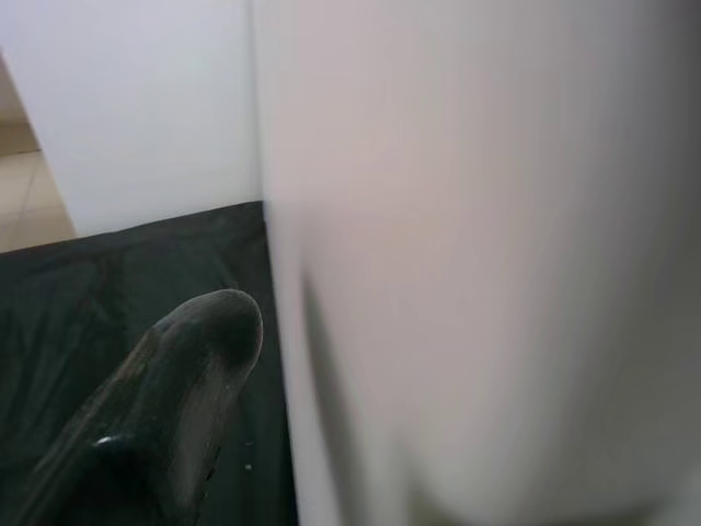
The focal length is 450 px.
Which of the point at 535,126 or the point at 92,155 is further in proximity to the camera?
the point at 92,155

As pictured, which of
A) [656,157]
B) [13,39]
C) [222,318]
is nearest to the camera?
[656,157]

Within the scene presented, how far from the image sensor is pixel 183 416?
0.196ft

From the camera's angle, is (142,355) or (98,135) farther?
(98,135)

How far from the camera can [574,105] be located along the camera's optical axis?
6.1cm

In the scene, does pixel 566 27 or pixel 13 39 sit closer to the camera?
pixel 566 27

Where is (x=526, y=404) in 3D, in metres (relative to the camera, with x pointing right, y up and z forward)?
(0.022, -0.019, 0.058)

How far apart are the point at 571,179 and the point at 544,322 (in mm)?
21

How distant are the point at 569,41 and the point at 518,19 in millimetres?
11

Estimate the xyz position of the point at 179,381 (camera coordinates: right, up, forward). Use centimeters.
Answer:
(-2.5, -1.7, 6.2)

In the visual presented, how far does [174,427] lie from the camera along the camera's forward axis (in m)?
0.058

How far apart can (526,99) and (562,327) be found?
35 millimetres

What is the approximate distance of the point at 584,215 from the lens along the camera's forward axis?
61mm

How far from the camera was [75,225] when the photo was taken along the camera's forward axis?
518mm

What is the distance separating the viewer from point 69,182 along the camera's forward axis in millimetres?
496

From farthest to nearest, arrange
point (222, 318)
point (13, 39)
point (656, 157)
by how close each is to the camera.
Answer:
1. point (13, 39)
2. point (222, 318)
3. point (656, 157)

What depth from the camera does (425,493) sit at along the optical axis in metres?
0.074

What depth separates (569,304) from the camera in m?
0.065

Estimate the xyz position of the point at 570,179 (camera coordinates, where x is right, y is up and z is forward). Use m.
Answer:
(0.030, 0.012, 0.063)

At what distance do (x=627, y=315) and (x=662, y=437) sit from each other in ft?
0.054

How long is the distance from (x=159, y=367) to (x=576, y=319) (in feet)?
0.196

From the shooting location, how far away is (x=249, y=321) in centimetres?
8.4

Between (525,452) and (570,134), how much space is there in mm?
44
